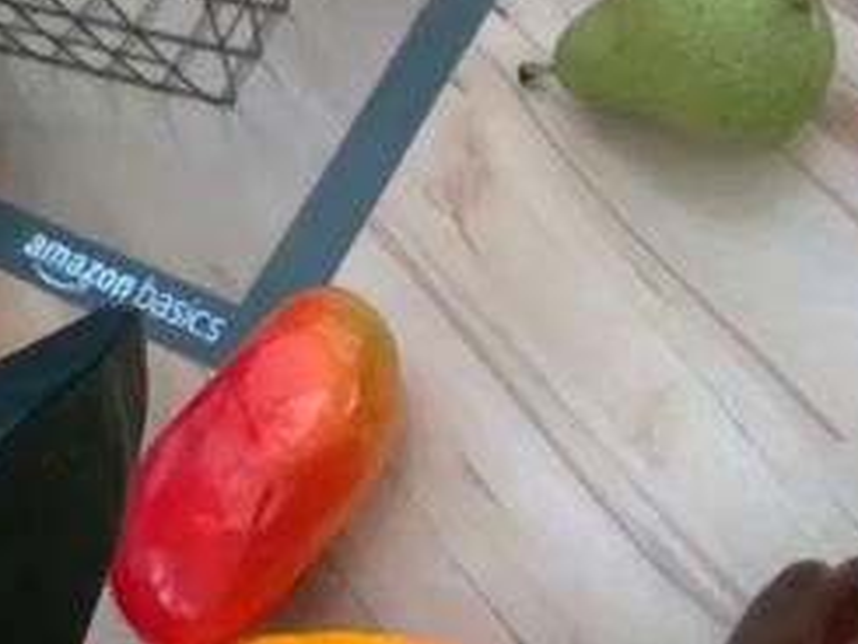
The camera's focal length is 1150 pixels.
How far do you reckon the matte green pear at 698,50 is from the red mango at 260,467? The segment joining the matte green pear at 698,50 and the red mango at 260,467 has a length of 18.9 centimeters.
